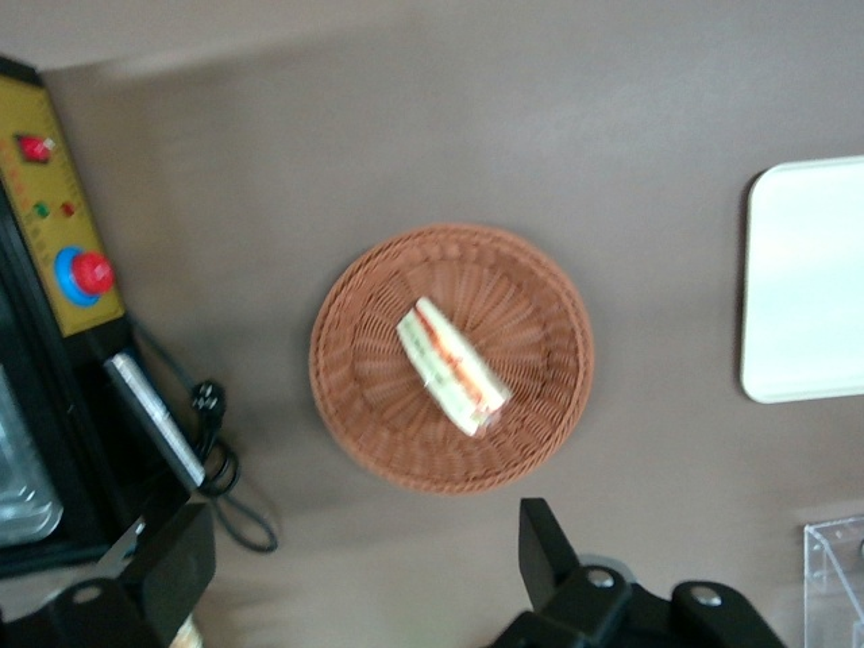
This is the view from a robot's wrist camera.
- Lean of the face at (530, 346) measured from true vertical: 84 deg
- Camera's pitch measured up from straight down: 13 deg
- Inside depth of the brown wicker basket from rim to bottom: 1.6 inches
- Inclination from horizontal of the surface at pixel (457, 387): 36 deg
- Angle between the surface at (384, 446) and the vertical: 42 deg
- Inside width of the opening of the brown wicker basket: 10.8 inches
